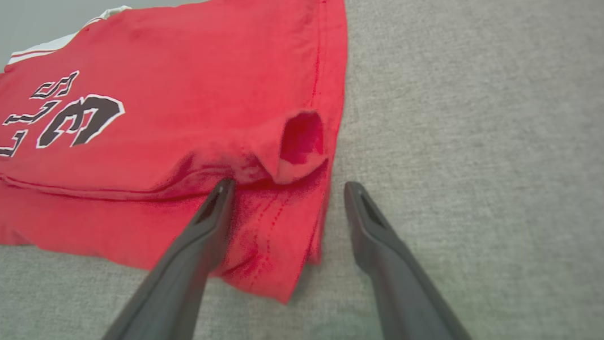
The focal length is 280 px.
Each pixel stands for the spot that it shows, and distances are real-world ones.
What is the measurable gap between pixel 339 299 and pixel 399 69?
10.9cm

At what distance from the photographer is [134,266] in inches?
4.65

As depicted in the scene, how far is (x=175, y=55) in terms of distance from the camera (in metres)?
0.194

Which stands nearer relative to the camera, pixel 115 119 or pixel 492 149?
pixel 492 149

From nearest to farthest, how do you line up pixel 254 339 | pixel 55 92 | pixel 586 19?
pixel 254 339 < pixel 586 19 < pixel 55 92

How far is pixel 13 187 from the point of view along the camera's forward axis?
0.525ft

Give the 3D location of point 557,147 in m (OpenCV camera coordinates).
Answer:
(0.094, -0.008, 0.101)

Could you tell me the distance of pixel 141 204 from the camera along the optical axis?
13.2 cm

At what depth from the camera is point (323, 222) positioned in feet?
0.352

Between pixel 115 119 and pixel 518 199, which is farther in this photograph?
pixel 115 119

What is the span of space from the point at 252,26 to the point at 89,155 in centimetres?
13.0

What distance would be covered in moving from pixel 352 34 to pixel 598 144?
122 mm

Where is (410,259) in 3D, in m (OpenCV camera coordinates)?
(0.028, 0.023, 0.073)

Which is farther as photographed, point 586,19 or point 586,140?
point 586,19

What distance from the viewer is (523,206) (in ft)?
0.311

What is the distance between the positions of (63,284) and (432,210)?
16.6 centimetres

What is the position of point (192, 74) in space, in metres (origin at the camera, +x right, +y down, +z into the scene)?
(-0.070, -0.062, 0.176)

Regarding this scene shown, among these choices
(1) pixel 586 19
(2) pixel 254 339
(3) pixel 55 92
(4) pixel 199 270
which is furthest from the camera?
(3) pixel 55 92

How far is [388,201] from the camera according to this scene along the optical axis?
10.6 centimetres

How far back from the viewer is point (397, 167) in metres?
0.112

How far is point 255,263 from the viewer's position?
4.05 inches

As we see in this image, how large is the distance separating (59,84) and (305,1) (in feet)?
0.725

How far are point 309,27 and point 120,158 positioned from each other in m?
0.131
